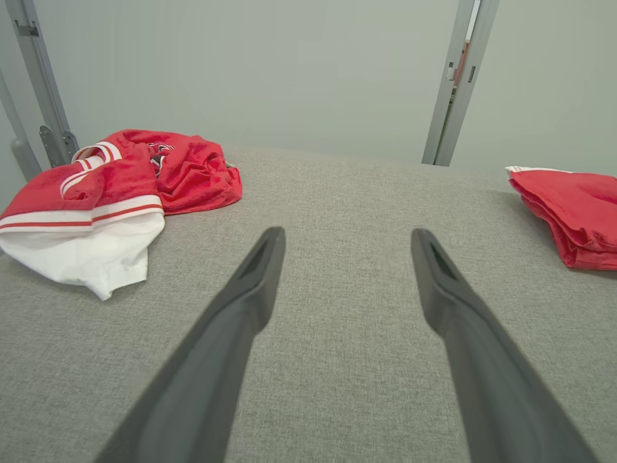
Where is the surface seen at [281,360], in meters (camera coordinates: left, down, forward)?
(0.017, 0.086, 0.213)

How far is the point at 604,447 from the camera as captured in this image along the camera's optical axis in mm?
170

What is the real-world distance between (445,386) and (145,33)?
0.911m

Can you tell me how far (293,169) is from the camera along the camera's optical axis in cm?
44.1

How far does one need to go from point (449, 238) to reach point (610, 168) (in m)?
0.776

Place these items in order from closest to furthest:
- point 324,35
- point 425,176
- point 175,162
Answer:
point 175,162, point 425,176, point 324,35

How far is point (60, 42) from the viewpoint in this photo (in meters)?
0.777

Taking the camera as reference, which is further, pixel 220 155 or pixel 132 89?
pixel 132 89

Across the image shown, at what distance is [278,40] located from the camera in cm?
69.8

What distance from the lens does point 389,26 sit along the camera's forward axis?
0.645m

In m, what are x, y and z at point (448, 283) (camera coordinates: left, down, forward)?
(-0.036, 0.013, 0.077)

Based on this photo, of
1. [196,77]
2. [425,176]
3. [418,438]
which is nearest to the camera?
[418,438]

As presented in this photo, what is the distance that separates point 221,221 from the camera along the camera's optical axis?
1.081ft

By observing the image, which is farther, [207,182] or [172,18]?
[172,18]

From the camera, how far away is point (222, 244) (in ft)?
0.983

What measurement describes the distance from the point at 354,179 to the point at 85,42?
0.802 m

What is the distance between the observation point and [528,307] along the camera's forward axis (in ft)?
0.796

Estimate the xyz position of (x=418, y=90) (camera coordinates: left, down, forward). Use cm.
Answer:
(-25.9, -33.4, 70.3)

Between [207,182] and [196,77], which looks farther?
[196,77]

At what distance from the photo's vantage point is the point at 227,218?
0.333 metres

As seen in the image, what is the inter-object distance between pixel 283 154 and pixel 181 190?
19.6cm

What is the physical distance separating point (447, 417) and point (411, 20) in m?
0.733
